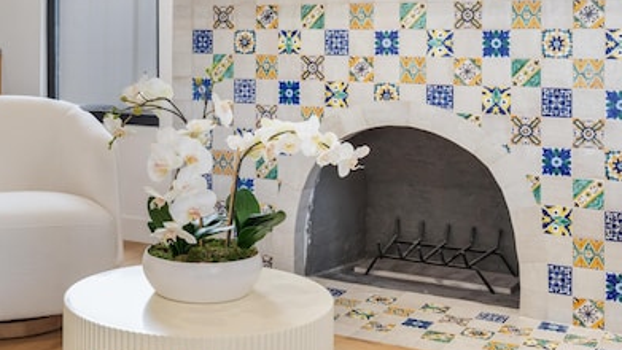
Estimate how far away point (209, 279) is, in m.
2.104
